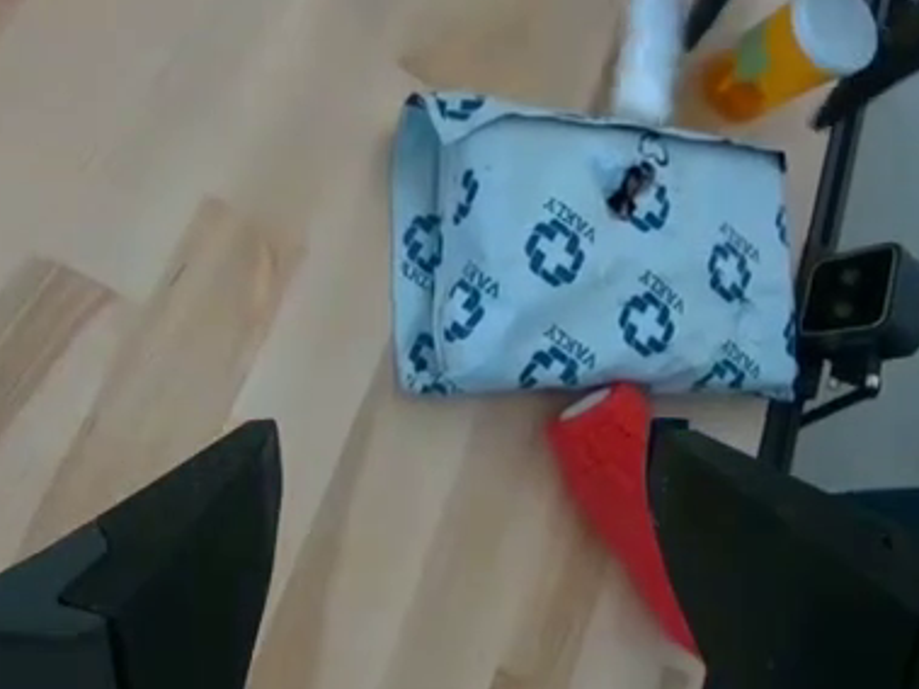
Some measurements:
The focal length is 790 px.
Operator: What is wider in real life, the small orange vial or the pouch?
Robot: The pouch
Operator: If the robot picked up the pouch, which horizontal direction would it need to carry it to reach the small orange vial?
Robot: Right
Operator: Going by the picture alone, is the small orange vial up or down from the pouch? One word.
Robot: Up
